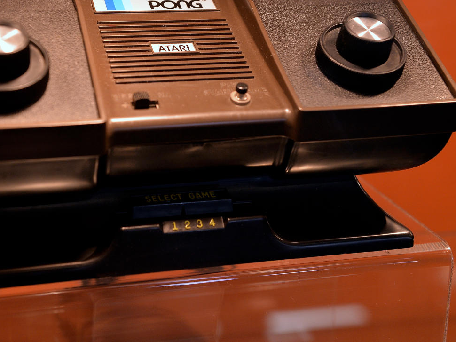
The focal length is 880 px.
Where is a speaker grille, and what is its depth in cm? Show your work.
Pixel: (172, 65)
Edges: (104, 45), (244, 57)
Size in pixels = √((244 - 104)² + (57 - 45)²) = 141 px
True size ≈ 9.4 cm
Depth = focal length × true size / size in pixels = 880 × 9.4 / 141 = 58.7 cm
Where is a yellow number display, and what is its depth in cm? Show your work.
Pixel: (192, 225)
Edges: (162, 228), (223, 222)
Size in pixels = √((223 - 162)² + (228 - 222)²) = 61 px
True size ≈ 4.1 cm
Depth = focal length × true size / size in pixels = 880 × 4.1 / 61 = 59.1 cm
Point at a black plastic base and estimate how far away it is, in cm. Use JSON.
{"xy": [149, 246], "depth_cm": 58.7}
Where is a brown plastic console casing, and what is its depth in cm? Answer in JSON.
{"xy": [171, 84], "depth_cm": 56.4}
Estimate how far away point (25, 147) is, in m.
0.518
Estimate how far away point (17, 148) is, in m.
0.517
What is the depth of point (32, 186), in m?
0.546
